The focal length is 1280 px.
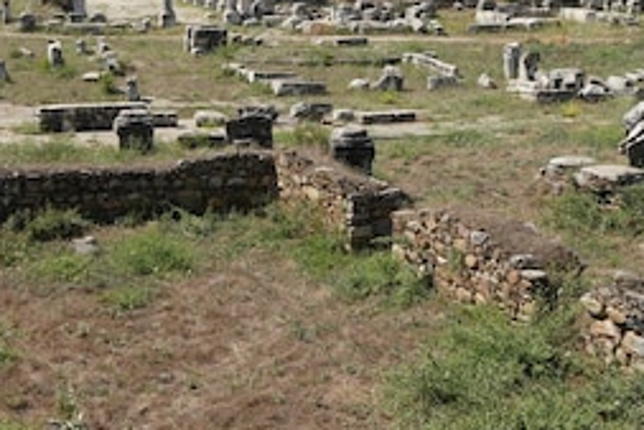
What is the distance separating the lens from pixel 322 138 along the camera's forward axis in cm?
1847

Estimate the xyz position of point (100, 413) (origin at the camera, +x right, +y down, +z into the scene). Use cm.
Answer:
(-148, 132, 855)

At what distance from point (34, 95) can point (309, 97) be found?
547 centimetres

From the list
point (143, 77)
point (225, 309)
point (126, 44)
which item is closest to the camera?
point (225, 309)

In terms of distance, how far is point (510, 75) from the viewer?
26421mm

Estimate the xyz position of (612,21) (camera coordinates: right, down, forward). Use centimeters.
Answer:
(835, -561, 3744)

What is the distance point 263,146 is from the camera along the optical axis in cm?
1700

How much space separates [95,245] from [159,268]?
1.04m

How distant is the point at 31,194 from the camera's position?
1349 centimetres

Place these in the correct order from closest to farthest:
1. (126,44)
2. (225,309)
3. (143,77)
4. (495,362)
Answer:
(495,362) → (225,309) → (143,77) → (126,44)

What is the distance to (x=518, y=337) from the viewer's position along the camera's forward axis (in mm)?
9219

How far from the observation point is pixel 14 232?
42.1ft

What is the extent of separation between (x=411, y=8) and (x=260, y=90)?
19219 millimetres

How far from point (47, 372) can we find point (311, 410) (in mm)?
2033

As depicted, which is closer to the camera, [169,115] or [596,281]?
[596,281]

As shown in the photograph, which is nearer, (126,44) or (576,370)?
(576,370)

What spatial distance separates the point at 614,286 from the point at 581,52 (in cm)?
2163

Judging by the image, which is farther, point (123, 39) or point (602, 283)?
point (123, 39)

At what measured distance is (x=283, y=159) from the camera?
46.7ft

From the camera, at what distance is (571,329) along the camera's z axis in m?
9.38

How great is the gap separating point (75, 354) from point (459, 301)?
10.5 ft

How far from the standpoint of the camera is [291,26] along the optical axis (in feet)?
134

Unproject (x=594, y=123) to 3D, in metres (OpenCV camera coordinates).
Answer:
(4.16, -1.42, 19.98)
